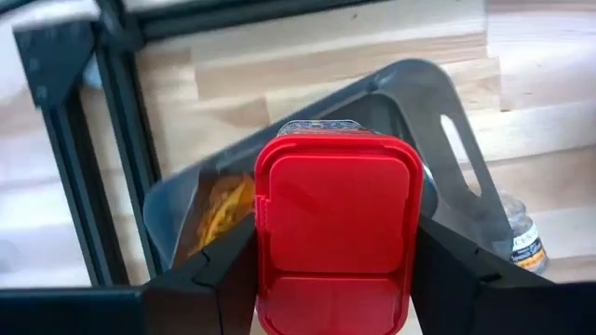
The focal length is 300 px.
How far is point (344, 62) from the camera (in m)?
0.24
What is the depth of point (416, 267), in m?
0.09
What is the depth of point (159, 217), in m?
0.26
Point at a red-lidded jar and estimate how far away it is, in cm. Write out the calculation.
Location: (338, 172)
Opposite edges: (257, 227), (416, 227)
Size in the image = 416 - 257 = 159 px
True size: about 4.5 cm
Depth = focal length * true size / size in the image = 300 * 4.5 / 159 = 8.5 cm
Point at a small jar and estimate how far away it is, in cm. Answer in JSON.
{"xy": [528, 255], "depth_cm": 21.6}
